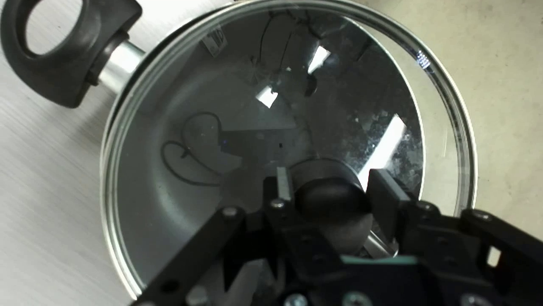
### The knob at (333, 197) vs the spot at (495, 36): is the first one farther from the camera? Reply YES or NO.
NO

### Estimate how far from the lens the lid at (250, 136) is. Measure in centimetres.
20.7

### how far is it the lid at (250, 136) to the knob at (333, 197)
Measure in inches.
3.0

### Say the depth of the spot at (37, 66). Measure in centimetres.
18.3

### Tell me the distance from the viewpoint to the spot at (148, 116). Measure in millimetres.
193

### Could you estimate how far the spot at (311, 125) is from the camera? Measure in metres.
0.212

